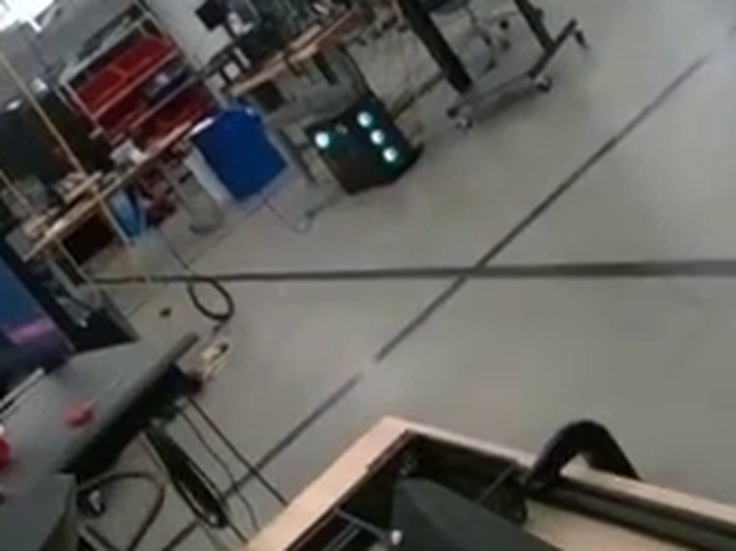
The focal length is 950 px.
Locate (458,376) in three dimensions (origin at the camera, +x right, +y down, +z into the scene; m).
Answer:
(0.289, 0.345, 3.347)

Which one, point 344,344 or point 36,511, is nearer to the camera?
point 36,511

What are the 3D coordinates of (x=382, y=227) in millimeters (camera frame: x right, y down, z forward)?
(51, -244, 5089)

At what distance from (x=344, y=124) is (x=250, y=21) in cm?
80.4

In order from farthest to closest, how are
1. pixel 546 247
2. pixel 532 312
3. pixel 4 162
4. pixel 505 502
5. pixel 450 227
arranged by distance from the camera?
1. pixel 4 162
2. pixel 450 227
3. pixel 546 247
4. pixel 532 312
5. pixel 505 502

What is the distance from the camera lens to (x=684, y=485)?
2.350 meters

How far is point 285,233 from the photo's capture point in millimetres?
5838

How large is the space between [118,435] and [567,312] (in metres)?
2.319

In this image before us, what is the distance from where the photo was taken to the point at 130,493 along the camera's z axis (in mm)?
3176

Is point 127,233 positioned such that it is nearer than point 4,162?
No

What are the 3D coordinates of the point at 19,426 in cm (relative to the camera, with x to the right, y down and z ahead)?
(-55.1, 23.8, 143.4)

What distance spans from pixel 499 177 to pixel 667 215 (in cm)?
129.4

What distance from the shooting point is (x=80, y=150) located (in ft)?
17.221

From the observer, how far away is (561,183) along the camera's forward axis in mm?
4275

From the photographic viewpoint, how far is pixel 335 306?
439.5cm

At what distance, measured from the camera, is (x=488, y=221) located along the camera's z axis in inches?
170.50

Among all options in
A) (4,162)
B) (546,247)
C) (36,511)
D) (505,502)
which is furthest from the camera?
(4,162)

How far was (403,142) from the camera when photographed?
5.642 m

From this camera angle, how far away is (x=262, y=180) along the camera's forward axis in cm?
607.7

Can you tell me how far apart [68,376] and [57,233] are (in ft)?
12.921

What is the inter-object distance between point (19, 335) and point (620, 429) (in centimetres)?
188.7

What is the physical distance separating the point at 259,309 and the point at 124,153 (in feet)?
4.219

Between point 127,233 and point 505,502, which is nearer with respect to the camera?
point 505,502
